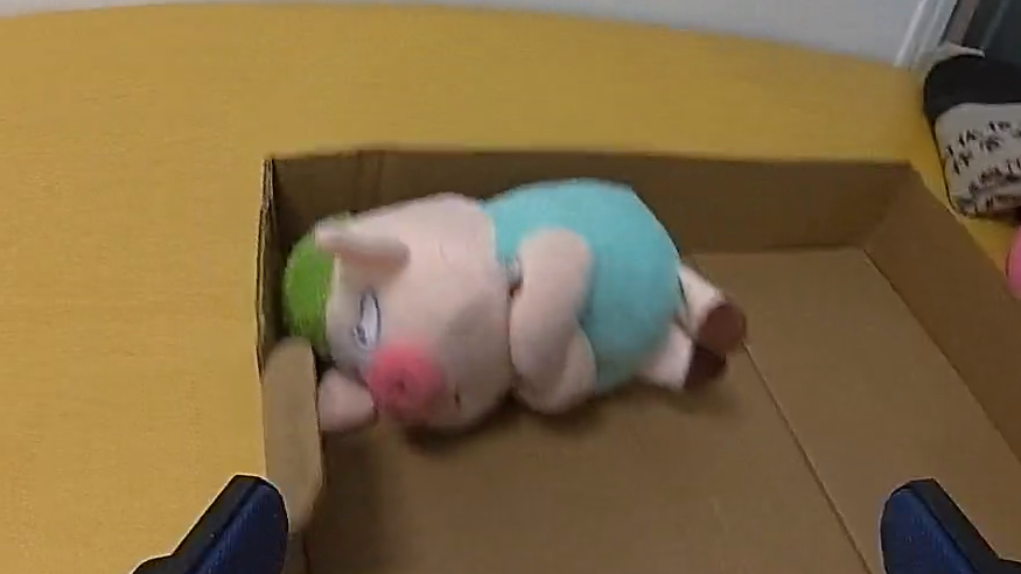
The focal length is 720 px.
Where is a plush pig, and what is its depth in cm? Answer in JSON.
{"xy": [435, 307], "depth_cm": 27.7}
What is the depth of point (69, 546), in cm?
23.6
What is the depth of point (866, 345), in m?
0.462
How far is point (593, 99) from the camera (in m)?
0.668
